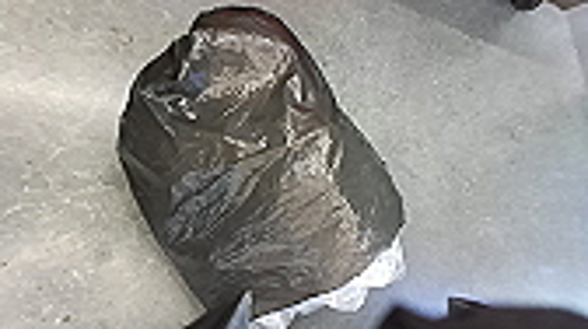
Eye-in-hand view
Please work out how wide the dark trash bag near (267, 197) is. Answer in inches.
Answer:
I'd estimate 9.4 in.
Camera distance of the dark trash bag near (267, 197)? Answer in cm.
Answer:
About 32.3 cm.
